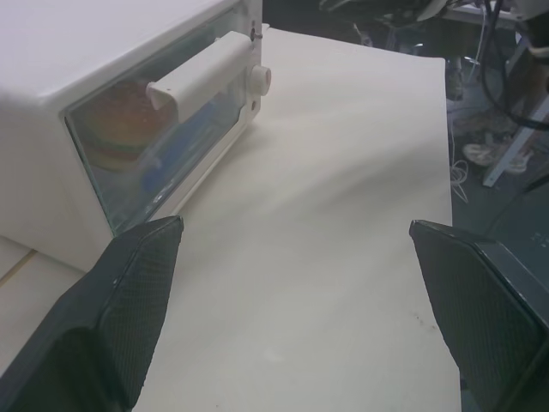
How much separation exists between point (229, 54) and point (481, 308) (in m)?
0.242

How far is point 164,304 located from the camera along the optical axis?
0.278 ft

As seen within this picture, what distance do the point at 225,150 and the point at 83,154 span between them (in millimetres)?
202

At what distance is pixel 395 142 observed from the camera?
0.458 m

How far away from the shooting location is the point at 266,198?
0.377 meters

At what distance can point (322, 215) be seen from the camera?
361 mm

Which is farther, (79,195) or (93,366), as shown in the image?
(79,195)

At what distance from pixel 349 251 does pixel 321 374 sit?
0.395ft

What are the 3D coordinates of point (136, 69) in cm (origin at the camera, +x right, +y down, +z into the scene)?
(-8.3, -8.3, 20.2)

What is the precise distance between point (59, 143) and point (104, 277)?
138 mm

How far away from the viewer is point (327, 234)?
1.125 ft

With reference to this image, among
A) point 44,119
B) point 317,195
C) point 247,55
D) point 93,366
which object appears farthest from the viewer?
point 317,195

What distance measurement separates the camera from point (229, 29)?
295mm

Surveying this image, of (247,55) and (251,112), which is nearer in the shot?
(247,55)

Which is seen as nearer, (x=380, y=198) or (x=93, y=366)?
(x=93, y=366)

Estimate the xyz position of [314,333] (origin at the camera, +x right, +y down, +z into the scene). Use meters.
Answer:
(0.032, 0.101, 0.271)

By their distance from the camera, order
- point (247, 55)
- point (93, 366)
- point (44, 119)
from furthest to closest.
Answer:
point (247, 55) > point (44, 119) > point (93, 366)

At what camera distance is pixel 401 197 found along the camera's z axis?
0.383m

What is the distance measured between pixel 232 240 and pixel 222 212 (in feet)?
0.129

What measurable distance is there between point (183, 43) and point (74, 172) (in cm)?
11.8

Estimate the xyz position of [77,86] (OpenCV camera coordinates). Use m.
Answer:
(-0.098, -0.060, 0.166)

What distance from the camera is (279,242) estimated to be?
0.335 metres

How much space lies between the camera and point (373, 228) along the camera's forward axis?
349 mm
